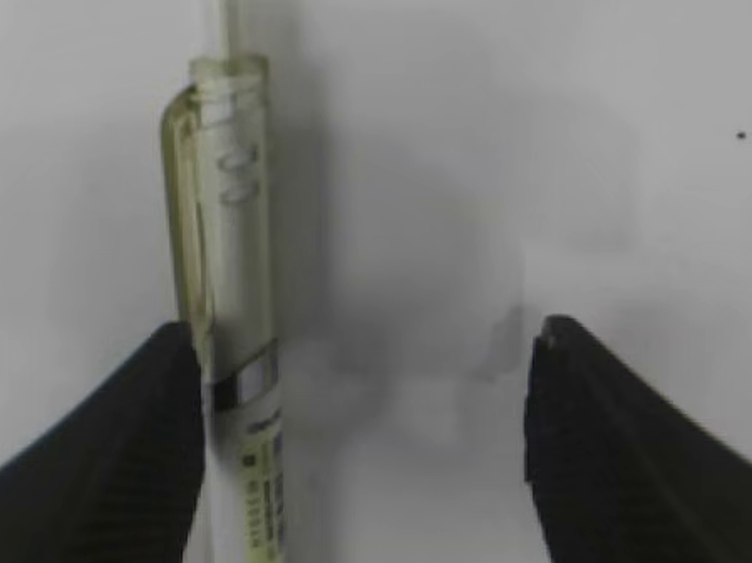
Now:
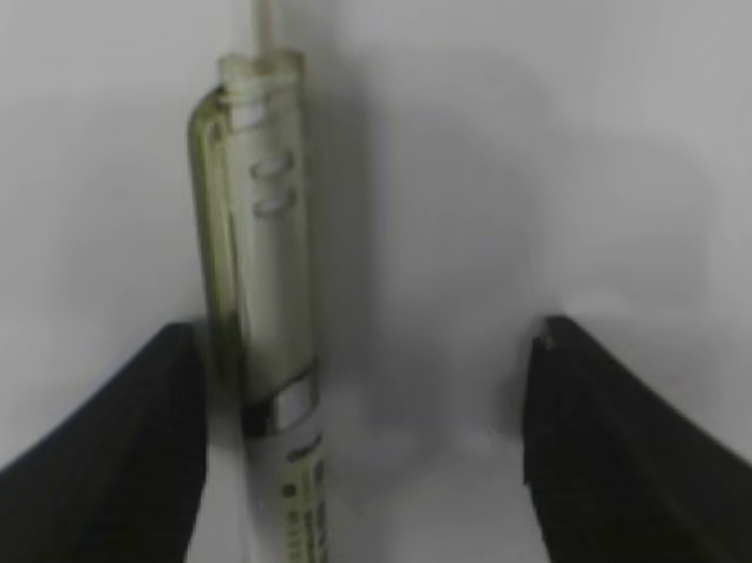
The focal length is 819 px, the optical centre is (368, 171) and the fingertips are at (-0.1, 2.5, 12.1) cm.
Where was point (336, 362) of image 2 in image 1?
[294, 330]
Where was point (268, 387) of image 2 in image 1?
[233, 364]
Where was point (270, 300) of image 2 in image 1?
[234, 281]
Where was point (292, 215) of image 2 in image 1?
[255, 204]
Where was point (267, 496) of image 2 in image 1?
[229, 466]
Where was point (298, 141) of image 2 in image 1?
[262, 137]
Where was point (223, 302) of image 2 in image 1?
[191, 284]
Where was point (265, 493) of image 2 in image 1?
[226, 461]
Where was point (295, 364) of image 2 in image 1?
[257, 342]
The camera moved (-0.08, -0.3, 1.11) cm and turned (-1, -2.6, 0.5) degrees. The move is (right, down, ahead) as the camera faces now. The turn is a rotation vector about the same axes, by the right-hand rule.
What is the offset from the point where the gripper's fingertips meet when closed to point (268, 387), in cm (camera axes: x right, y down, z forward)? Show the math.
Match in image 1: (233, 364)
Lens distortion: small
With the camera's turn undone = (233, 364) rotated by (1, 2.6, -0.5) degrees = (273, 349)
Parallax in y = 349 − 387 = -38 px
Pixels from centre = 349 − 171 = 178 px
Depth = (focal length × move down − pixels from centre × move ahead) / parallax = (819 × (-0.3) − 178 × 1.11) / (-38) = (-245.7 − 197.58) / (-38) = -443.28 / (-38) = 11.7 cm
Right of the camera = (x − centre x) × depth / focal length = (268 − 368) × 11.7 / 819 = -1.4 cm
Down from the camera = (y − centre y) × depth / focal length = (387 − 171) × 11.7 / 819 = 3.1 cm
Offset = (right, down, depth) − fingertips = (-1.4, 3.1, 11.7) − (-0.1, 2.5, 12.1) = (-1.3, 0.6, -0.4) cm
Is that point where the fingertips would close? yes
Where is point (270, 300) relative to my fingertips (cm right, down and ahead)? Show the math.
Match in image 1: (234, 281)
Lens distortion: small
With the camera's turn undone = (234, 281) rotated by (1, 2.6, -0.5) degrees = (273, 267)
Parallax in y = 267 − 300 = -33 px
Pixels from centre = 267 − 171 = 96 px
Depth = (focal length × move down − pixels from centre × move ahead) / parallax = (819 × (-0.3) − 96 × 1.11) / (-33) = (-245.7 − 106.56) / (-33) = -352.26 / (-33) = 10.7 cm
Right of the camera = (x − centre x) × depth / focal length = (270 − 368) × 10.7 / 819 = -1.3 cm
Down from the camera = (y − centre y) × depth / focal length = (300 − 171) × 10.7 / 819 = 1.7 cm
Offset = (right, down, depth) − fingertips = (-1.3, 1.7, 10.7) − (-0.1, 2.5, 12.1) = (-1.2, -0.8, -1.4) cm
Is that point where the fingertips would close? maybe
